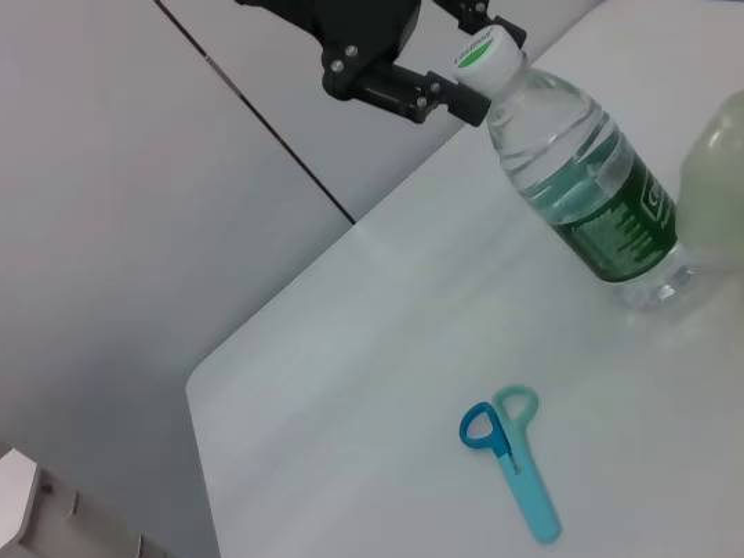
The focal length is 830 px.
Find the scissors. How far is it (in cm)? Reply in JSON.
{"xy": [508, 441], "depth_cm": 48.5}
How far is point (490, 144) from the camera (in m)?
0.794
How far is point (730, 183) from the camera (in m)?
0.477
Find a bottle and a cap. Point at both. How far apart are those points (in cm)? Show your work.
Bottle: at (569, 162), depth ≈ 41.7 cm
Cap: at (486, 62), depth ≈ 39.2 cm
Offset across the image ≈ 5.9 cm
Depth offset = 41.7 − 39.2 = 2.5 cm
Total distance = √(offset across the image² + depth offset²) = √(5.9² + 2.5²) = 6.4 cm
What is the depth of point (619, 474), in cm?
42.8
